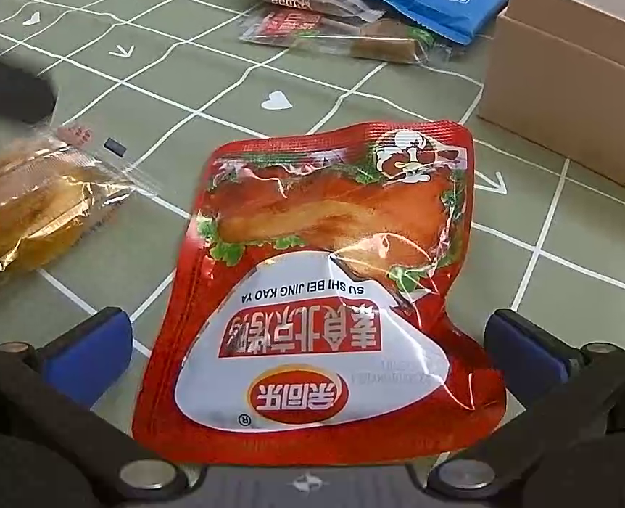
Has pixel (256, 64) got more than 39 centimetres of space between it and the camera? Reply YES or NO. NO
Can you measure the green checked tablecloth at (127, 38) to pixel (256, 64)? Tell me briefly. Around 8.4 centimetres, point to point.
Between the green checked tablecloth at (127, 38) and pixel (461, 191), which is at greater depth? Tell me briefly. The green checked tablecloth at (127, 38) lies farther out.
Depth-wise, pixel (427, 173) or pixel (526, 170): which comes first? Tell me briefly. Looks like pixel (427, 173).
